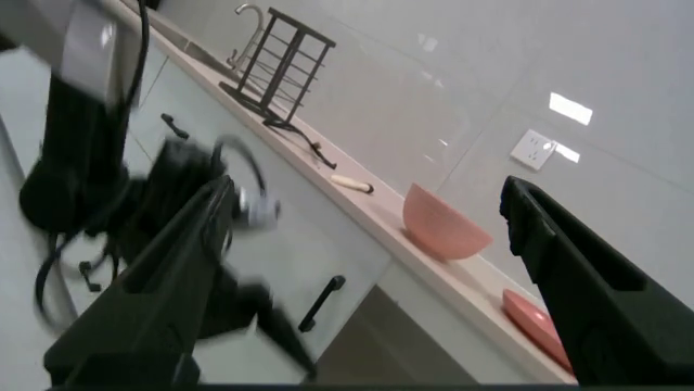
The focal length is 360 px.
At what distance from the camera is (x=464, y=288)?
448mm

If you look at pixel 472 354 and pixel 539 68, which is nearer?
pixel 472 354

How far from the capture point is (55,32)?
1.013 ft

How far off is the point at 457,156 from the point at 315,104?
620 mm

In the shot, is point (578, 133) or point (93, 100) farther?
point (578, 133)

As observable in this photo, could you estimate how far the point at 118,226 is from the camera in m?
0.343

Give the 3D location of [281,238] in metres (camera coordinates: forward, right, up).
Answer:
(0.584, -0.101, -0.071)

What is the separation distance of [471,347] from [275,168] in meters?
0.403

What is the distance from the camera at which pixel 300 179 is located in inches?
22.70

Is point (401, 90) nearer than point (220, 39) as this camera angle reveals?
Yes

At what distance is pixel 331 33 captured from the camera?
4.651 feet

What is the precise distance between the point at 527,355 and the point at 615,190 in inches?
27.30

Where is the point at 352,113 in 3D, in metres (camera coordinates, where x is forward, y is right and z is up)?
(1.299, 0.037, 0.301)

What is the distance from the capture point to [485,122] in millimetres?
1037

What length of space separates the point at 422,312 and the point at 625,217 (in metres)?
0.690

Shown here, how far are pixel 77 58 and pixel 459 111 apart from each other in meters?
0.981

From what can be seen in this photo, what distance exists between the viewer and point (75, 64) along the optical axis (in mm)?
319

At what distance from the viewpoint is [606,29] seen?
2.955 ft

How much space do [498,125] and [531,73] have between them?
16.7 centimetres

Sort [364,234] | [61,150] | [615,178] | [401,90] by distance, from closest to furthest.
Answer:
1. [61,150]
2. [364,234]
3. [615,178]
4. [401,90]

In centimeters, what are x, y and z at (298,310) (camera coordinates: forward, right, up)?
(54.2, -6.7, -17.5)

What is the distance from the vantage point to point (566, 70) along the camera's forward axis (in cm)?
93.9

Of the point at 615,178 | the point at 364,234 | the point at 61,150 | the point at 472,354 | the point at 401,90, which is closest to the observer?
the point at 61,150
